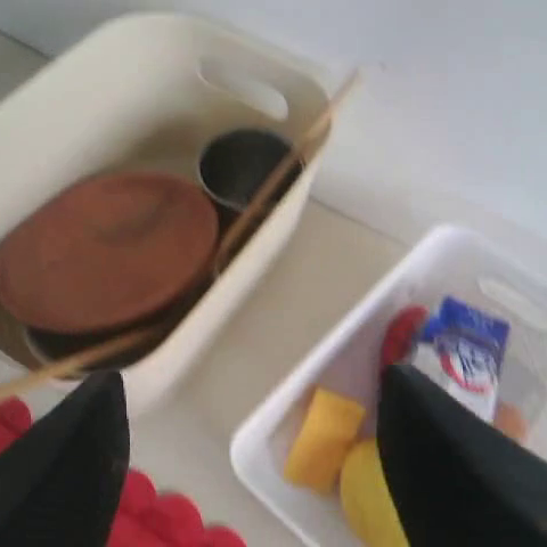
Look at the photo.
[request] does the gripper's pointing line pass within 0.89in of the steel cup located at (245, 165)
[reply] Yes
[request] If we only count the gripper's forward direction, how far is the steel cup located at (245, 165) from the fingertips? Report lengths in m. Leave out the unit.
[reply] 0.296
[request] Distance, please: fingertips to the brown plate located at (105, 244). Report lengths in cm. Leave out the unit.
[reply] 27.8
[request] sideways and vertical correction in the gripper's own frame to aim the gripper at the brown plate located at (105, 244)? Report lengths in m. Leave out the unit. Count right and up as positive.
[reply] (-0.093, -0.055)
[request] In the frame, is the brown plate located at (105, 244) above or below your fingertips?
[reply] Above
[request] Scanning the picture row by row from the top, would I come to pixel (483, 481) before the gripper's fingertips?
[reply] No
